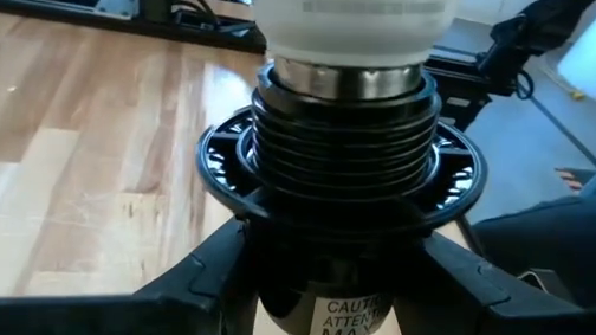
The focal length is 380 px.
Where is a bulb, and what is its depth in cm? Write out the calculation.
Location: (354, 2)
Endpoints: (253, 7), (454, 7)
Apparent size = 454 - 253 = 201 px
Physical size ≈ 3.7 cm
Distance = focal length * physical size / apparent size = 380 * 3.7 / 201 = 7.0 cm
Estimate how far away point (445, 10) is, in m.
0.07
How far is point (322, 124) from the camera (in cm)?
7.2
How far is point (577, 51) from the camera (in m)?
2.19
